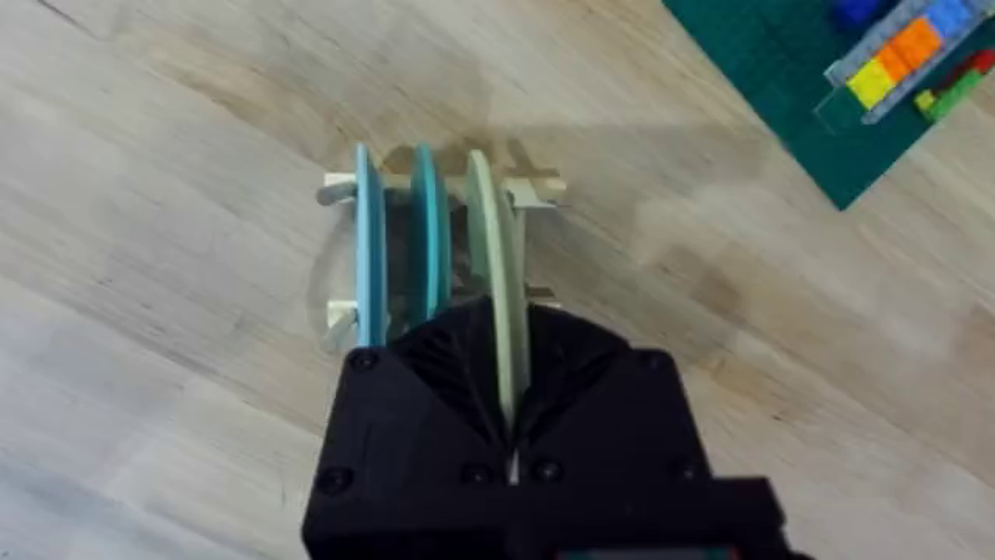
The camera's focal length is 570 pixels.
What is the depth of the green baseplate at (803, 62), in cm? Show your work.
Real size ≈ 6.0 cm
Edges: (753, 106), (840, 31)
Size in pixels = √((840 − 753)² + (106 − 31)²) = 115 px
Depth = focal length × real size ÷ size in pixels = 570 × 6.0 ÷ 115 = 29.7 cm
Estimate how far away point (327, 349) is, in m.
0.323
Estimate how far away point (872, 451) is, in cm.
36.6
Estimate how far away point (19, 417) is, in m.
0.315
